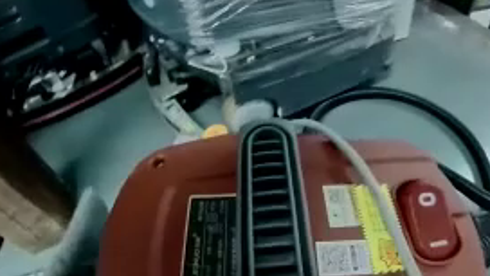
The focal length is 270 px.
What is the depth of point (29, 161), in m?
0.503
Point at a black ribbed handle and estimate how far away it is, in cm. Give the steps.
Pixel: (272, 213)
Opposite edges: (240, 225), (308, 225)
Size in the image = 308 - 240 = 68 px
Actual size ≈ 3.0 cm
Distance from the camera = focal length · actual size / size in the image = 270 · 3.0 / 68 = 11.9 cm
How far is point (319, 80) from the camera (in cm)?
72.2
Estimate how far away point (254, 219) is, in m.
0.117
